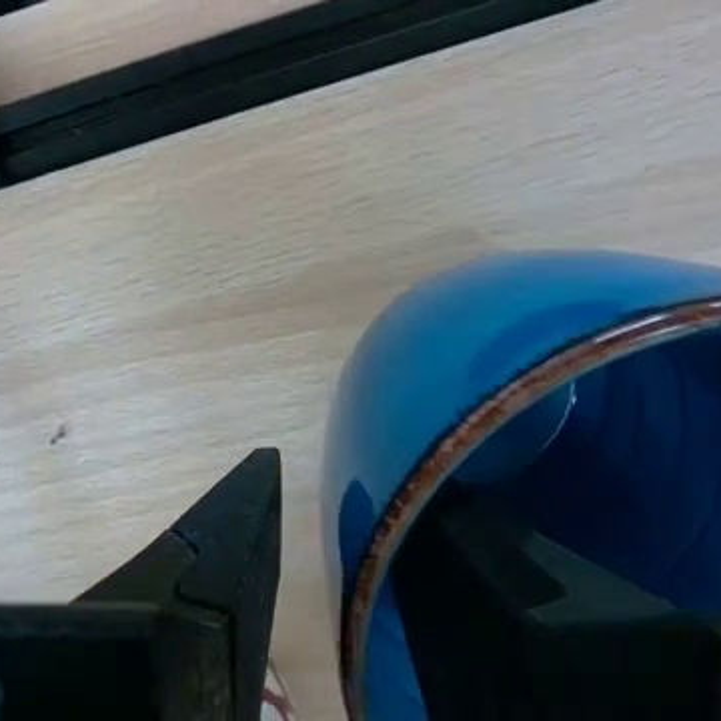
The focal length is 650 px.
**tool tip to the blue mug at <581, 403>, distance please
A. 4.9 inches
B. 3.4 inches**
B. 3.4 inches

